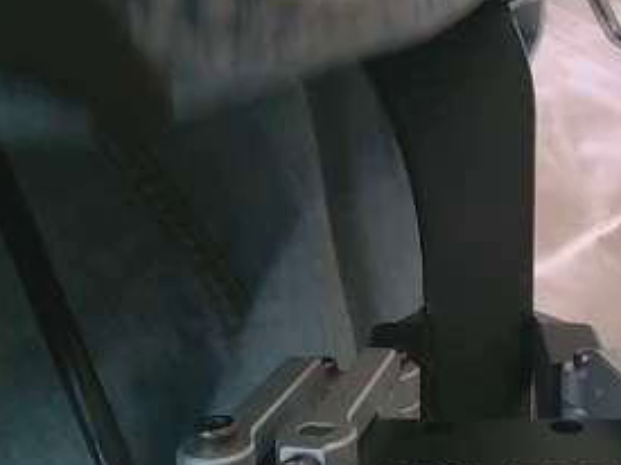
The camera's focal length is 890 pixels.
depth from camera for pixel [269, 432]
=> approximately 13.6 cm
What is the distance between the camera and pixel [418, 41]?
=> approximately 18.4 cm
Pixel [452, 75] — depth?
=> approximately 18.8 cm
